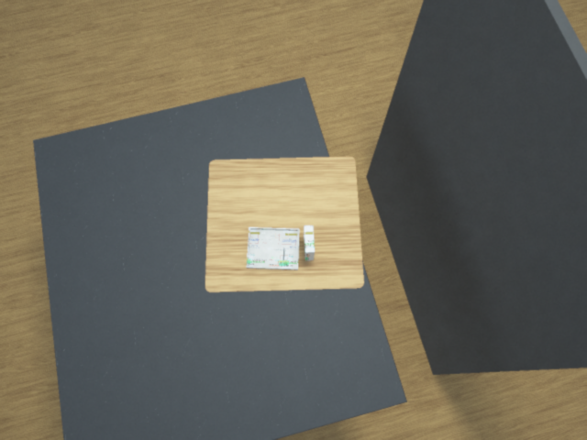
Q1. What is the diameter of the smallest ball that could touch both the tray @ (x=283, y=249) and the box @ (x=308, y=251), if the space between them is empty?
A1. 1.1 centimetres

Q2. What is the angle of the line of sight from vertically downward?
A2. 18 degrees

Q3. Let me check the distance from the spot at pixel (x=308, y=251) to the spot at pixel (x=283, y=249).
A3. 10.4 centimetres

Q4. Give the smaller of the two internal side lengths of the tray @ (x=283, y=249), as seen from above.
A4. 9.7 centimetres

